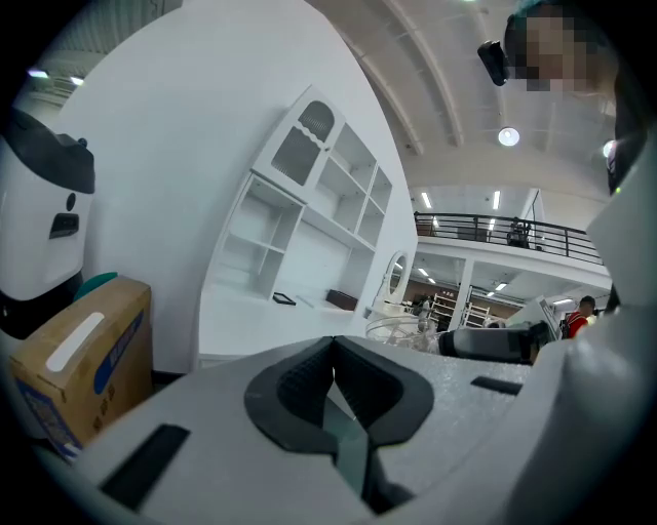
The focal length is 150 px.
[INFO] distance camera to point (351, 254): 135 cm
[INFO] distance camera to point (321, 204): 109 cm
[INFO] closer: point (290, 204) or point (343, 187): point (290, 204)
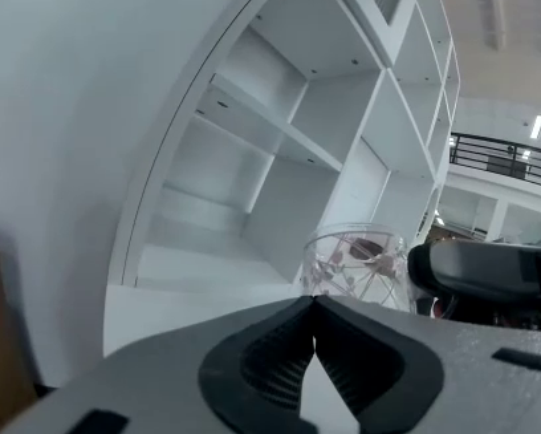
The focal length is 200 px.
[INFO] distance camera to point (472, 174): 257 cm
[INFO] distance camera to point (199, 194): 48 cm
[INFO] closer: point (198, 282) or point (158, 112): point (158, 112)
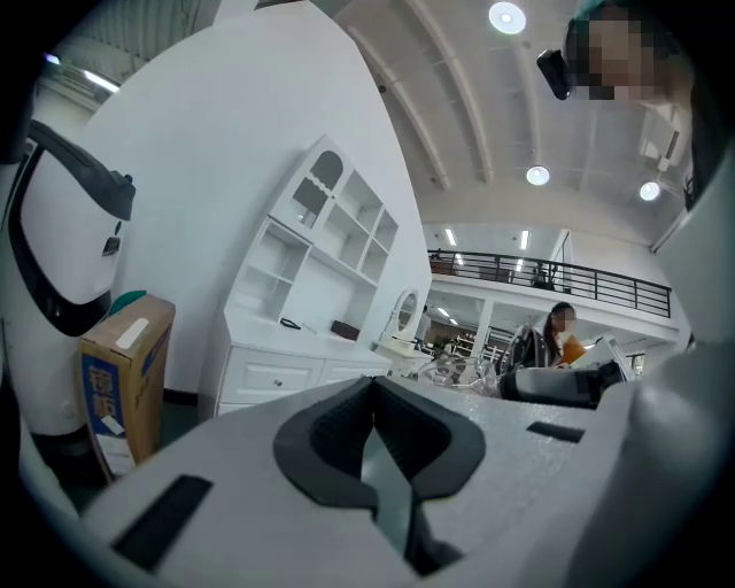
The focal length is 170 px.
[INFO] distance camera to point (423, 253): 261 cm
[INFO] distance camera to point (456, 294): 422 cm
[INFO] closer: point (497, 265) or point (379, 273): point (379, 273)
